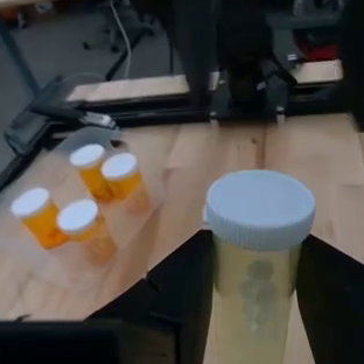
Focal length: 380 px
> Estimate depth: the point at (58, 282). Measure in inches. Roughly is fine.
18 inches.
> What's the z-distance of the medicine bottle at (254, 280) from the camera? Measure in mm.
95 millimeters.
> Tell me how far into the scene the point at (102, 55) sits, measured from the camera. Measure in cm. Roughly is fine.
345 centimeters.
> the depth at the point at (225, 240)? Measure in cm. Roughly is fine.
9 centimeters.
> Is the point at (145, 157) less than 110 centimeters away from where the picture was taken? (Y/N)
Y.
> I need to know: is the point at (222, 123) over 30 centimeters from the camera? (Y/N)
Y.
